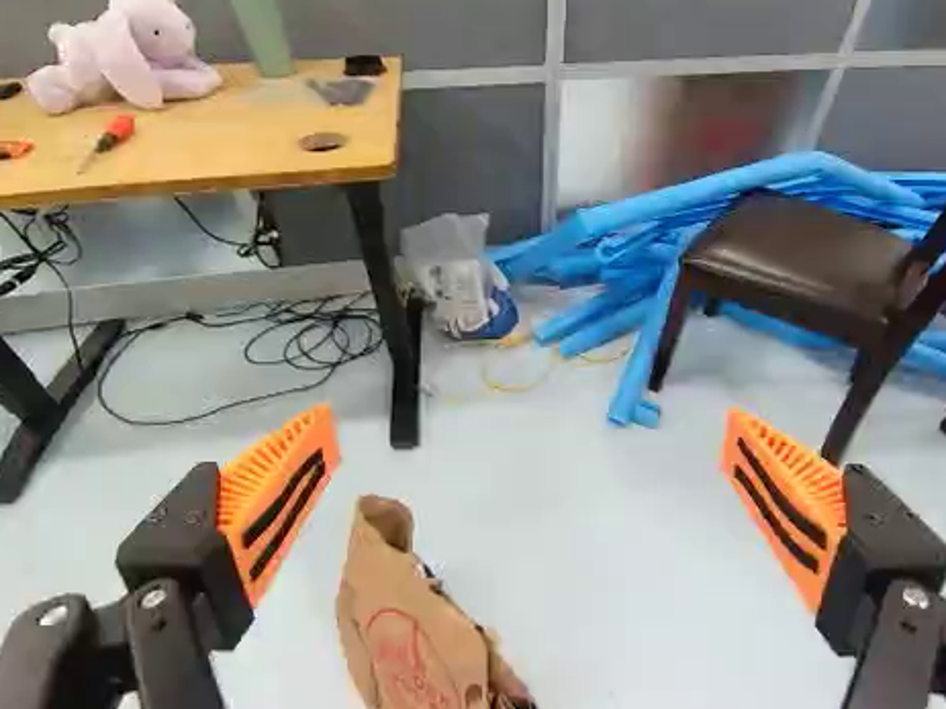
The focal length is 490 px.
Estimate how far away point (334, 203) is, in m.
1.383
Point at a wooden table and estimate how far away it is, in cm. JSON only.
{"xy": [299, 156], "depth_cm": 72.3}
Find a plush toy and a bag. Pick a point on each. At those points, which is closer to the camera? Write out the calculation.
Plush toy: at (125, 56), depth ≈ 79.6 cm
Bag: at (430, 654), depth ≈ 64.0 cm
Depths: 64.0 < 79.6
Closer to the camera: bag
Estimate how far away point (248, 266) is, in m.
1.464
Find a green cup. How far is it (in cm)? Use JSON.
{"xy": [256, 25], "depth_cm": 91.7}
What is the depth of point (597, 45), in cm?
123.0
